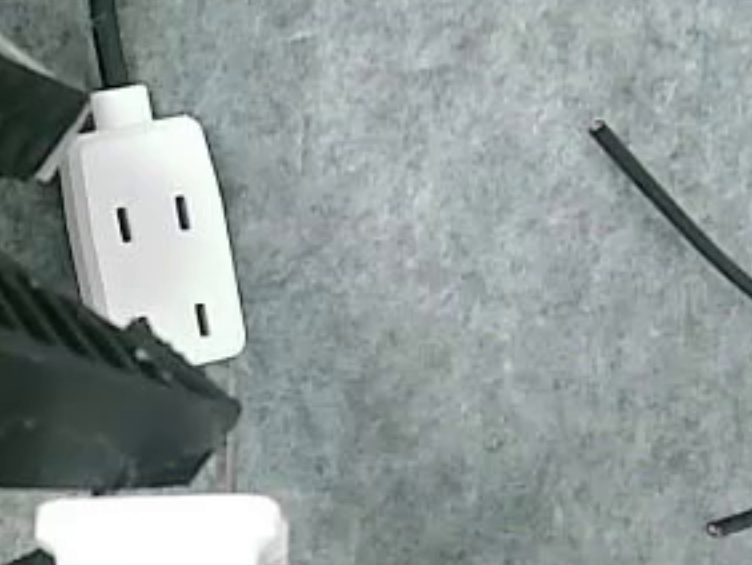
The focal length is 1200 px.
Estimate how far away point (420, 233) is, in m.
0.269
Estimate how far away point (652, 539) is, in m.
0.302
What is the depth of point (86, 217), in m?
0.238
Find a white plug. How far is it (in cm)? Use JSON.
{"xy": [142, 198], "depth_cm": 23.9}
